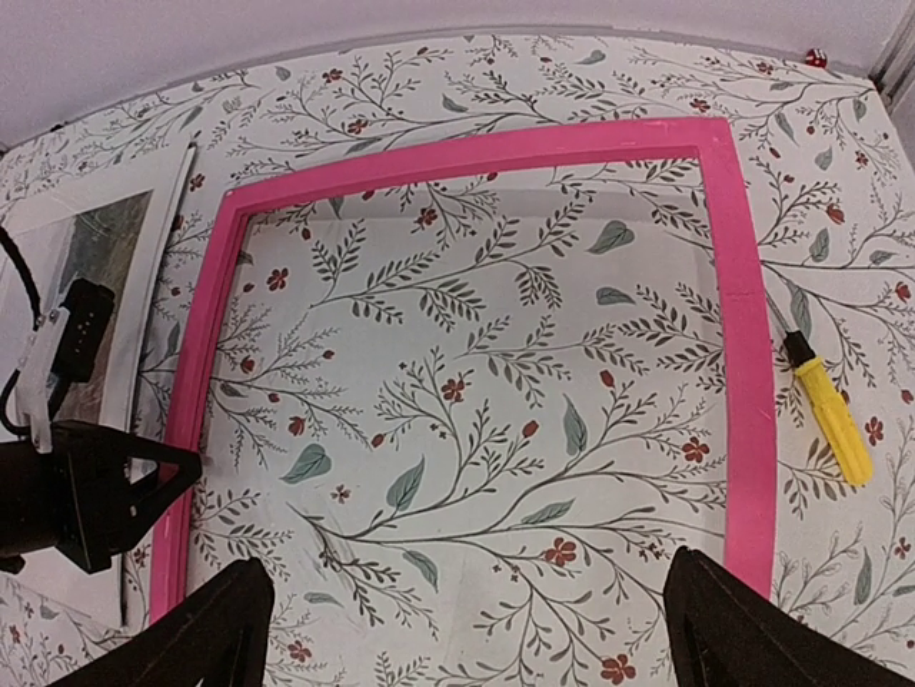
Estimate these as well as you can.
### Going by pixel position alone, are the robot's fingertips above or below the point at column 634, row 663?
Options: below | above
above

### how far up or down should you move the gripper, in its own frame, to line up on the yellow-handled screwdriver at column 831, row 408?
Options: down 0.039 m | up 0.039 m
down 0.039 m

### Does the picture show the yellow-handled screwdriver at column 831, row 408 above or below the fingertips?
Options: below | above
above

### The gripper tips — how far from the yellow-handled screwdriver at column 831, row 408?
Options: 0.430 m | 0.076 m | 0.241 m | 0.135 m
0.241 m

